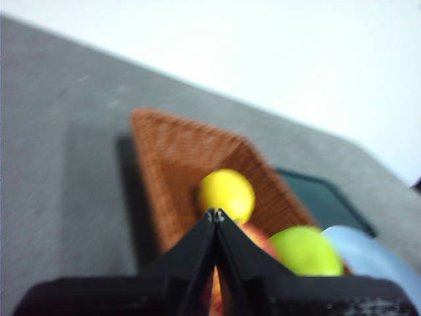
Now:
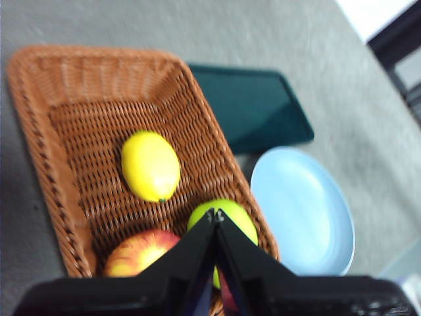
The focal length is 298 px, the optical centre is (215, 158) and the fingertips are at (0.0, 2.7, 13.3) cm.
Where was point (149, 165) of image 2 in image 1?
[227, 189]
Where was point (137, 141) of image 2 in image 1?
[215, 175]
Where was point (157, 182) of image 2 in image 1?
[233, 203]
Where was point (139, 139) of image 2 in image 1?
[217, 174]
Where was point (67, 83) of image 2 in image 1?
[161, 142]
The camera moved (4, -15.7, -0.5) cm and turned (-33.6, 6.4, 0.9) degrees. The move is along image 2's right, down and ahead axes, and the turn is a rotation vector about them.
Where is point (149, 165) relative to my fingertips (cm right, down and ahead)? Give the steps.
Same point in image 1: (227, 189)
Lens distortion: small
Corrected for the turn = (227, 189) rotated by (33.6, -6.4, -0.9) degrees = (191, 2)
Shift in y = 2 - 165 = -163 px
Pixels from centre = 2 - 158 = -156 px
Depth = (focal length × move down - pixels from centre × move ahead) / shift = (298 × (-15.7) - (-156) × (-0.5)) / (-163) = (-4678.6 - 78) / (-163) = -4756.6 / (-163) = 29.2 cm
Right of the camera = (x - centre x) × depth / focal length = (149 - 215) × 29.2 / 298 = -6.5 cm
Down from the camera = (y - centre y) × depth / focal length = (165 - 158) × 29.2 / 298 = 0.7 cm
Offset = (right, down, depth) - fingertips = (-6.5, 0.7, 29.2) - (0.0, 2.7, 13.3) = (-6.5, -2.0, 15.9) cm
Between the fingers? no
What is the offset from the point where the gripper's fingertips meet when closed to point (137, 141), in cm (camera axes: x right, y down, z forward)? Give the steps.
Same point in image 1: (215, 175)
Lens distortion: small
Corrected for the turn = (215, 175) rotated by (33.6, -6.4, -0.9) degrees = (177, -17)
Shift in y = -17 - 141 = -158 px
Pixels from centre = -17 - 158 = -175 px
Depth = (focal length × move down - pixels from centre × move ahead) / shift = (298 × (-15.7) - (-175) × (-0.5)) / (-158) = (-4678.6 - 87.5) / (-158) = -4766.1 / (-158) = 30.2 cm
Right of the camera = (x - centre x) × depth / focal length = (137 - 215) × 30.2 / 298 = -7.9 cm
Down from the camera = (y - centre y) × depth / focal length = (141 - 158) × 30.2 / 298 = -1.7 cm
Offset = (right, down, depth) - fingertips = (-7.9, -1.7, 30.2) - (0.0, 2.7, 13.3) = (-7.9, -4.4, 16.9) cm
Between the fingers? no
